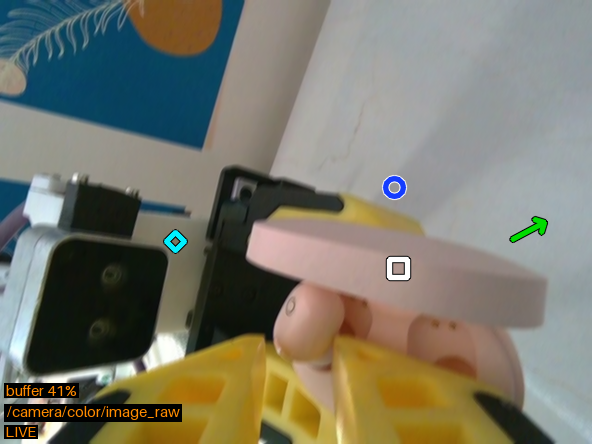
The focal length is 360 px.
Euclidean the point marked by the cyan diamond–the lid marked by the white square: 0.115 m
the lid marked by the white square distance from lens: 0.060 m
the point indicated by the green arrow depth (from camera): 0.313 m
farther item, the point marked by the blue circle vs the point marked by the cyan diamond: The point marked by the blue circle
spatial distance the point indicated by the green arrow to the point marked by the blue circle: 0.177 m
